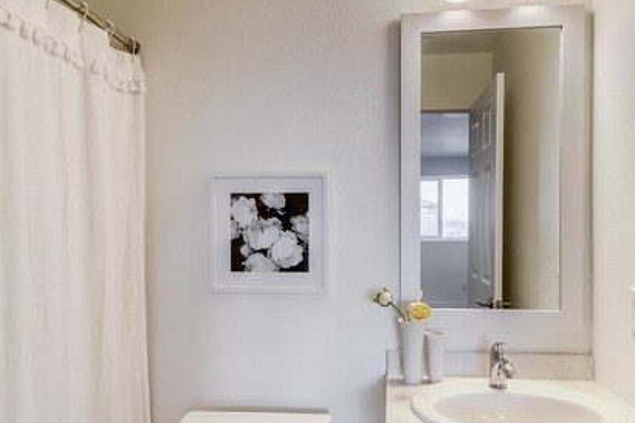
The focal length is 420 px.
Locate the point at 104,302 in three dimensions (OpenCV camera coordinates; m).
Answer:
(-0.61, 0.27, 1.28)

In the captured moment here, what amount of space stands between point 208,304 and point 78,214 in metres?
0.48

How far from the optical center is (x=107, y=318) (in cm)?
128

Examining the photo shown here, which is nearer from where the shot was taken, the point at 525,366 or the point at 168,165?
the point at 525,366

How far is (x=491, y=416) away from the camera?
110 centimetres

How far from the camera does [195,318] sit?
147 centimetres

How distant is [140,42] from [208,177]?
20.8 inches

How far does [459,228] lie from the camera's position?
132 centimetres

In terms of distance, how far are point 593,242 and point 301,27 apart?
3.87ft

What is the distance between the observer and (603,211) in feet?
3.83

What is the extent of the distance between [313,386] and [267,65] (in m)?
1.09

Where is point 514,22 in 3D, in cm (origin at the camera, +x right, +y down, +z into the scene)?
(63, -59, 130)

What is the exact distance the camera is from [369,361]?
1.35m

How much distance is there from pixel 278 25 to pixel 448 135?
683mm

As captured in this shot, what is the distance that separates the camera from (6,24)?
1042mm

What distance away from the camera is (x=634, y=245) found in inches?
39.1

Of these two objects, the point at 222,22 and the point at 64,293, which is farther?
the point at 222,22

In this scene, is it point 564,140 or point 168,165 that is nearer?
point 564,140

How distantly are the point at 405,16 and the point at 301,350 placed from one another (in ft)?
3.75

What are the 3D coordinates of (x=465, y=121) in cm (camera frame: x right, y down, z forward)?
(49, -29, 134)

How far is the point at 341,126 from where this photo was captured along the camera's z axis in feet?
4.64
